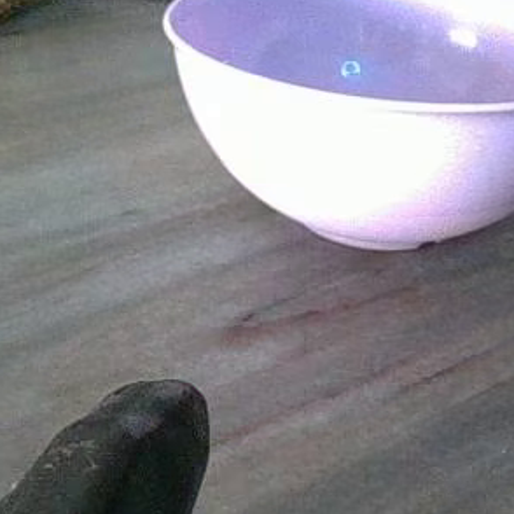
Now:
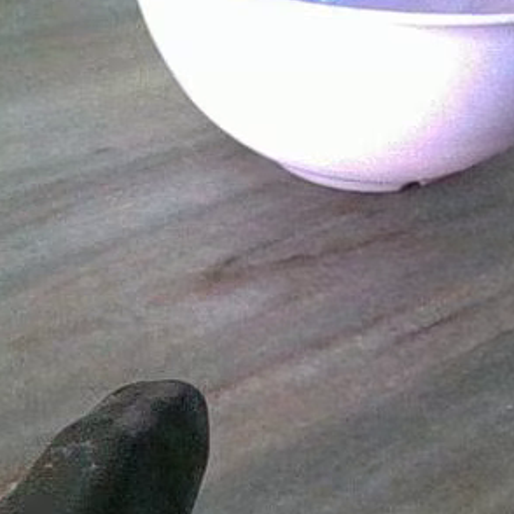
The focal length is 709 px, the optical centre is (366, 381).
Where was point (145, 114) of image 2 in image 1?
[170, 178]
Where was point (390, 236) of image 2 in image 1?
[395, 293]
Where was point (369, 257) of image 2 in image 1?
[376, 313]
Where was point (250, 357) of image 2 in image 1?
[268, 405]
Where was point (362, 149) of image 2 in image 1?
[370, 216]
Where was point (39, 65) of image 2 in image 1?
[71, 131]
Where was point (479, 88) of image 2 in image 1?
[476, 165]
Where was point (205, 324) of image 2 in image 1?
[227, 374]
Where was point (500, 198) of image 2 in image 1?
[497, 257]
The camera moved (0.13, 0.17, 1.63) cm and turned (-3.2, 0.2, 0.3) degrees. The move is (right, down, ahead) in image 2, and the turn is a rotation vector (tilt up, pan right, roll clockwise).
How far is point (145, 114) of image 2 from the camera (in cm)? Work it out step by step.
In image 1: (170, 178)
Lens distortion: small
Without the rotation = (170, 178) rotated by (3.2, -0.2, -0.3) degrees = (163, 135)
Shift in y = 135 − 114 = 21 px
Pixels from centre = 135 − 381 = -246 px
Depth = (focal length × move down − pixels from centre × move ahead) ÷ shift = (709 × 0.17 − (-246) × 1.63) ÷ 21 = (120.53 − (-400.98)) ÷ 21 = 521.51 ÷ 21 = 24.8 cm
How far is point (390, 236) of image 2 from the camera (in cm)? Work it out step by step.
In image 1: (395, 293)
Lens distortion: small
Without the rotation = (395, 293) rotated by (3.2, -0.2, -0.3) degrees = (392, 252)
Shift in y = 252 − 236 = 16 px
Pixels from centre = 252 − 381 = -129 px
Depth = (focal length × move down − pixels from centre × move ahead) ÷ shift = (709 × 0.17 − (-129) × 1.63) ÷ 16 = (120.53 − (-210.27)) ÷ 16 = 330.8 ÷ 16 = 20.7 cm
